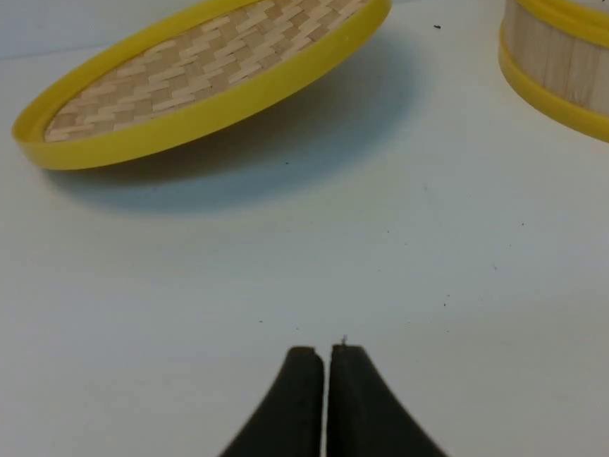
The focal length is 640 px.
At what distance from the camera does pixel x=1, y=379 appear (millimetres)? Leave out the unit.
294
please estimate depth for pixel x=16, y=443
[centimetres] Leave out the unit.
26.8
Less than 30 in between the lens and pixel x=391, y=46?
yes
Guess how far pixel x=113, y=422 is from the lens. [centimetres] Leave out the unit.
27.0
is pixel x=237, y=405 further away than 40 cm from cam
no
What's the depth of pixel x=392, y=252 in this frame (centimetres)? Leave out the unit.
32.9
